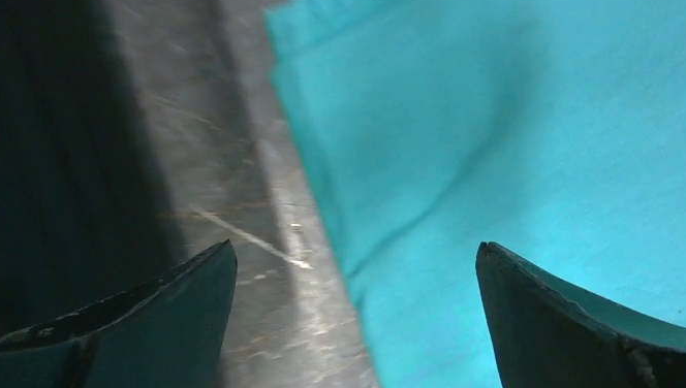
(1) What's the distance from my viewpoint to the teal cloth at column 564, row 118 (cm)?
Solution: Approximately 18.7 centimetres.
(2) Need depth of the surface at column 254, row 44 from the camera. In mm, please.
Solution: 208 millimetres from the camera.
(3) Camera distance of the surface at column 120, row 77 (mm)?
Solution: Roughly 225 millimetres from the viewpoint.
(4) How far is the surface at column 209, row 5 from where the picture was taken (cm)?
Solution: Roughly 20.9 centimetres.
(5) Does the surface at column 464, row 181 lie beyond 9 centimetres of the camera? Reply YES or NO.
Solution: YES
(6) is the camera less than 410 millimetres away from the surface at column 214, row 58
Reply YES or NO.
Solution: YES
